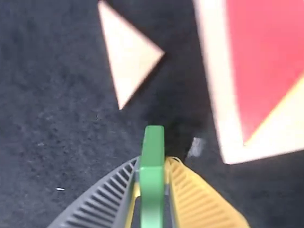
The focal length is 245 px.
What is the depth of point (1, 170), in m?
0.149
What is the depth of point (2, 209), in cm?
16.1
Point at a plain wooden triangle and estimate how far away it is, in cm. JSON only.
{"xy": [128, 54], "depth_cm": 11.4}
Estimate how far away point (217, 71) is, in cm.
12.0
